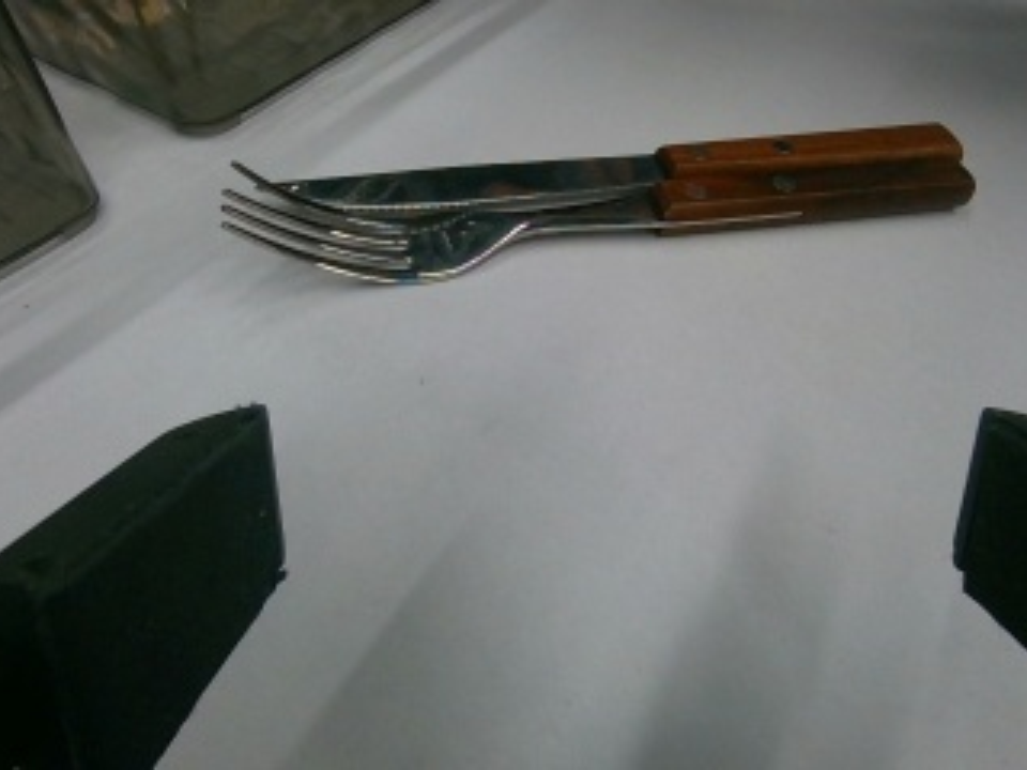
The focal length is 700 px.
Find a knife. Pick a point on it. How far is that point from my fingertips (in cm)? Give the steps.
Where the fingertips would meet: at (614, 431), depth ~ 11.4 cm
Knife: at (518, 174), depth ~ 18.8 cm
Forward = object depth - fingertip depth = 18.8 - 11.4 = 7.4 cm
Right of the fingertips ~ -1.9 cm
Down from the fingertips ~ -6.4 cm
Total distance = sqrt(forward**2 + right**2 + down**2) = sqrt(7.4**2 + (-1.9)**2 + (-6.4)**2) = 10.0 cm
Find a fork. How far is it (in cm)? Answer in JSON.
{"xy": [357, 242], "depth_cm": 17.0}
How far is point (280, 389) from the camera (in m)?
0.147
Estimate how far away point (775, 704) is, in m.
0.119
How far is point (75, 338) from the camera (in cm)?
14.9
